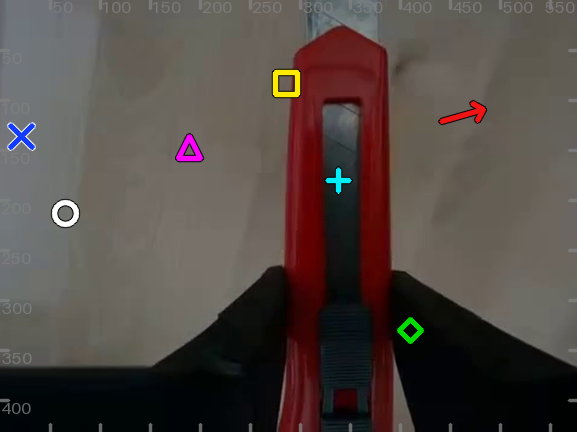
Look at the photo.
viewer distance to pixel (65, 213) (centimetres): 19.6
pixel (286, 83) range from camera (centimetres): 17.3
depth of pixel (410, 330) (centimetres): 8.4
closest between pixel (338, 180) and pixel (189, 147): pixel (338, 180)
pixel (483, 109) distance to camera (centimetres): 16.9
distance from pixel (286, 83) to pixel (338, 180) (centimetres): 9.3
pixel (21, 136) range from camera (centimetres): 18.8
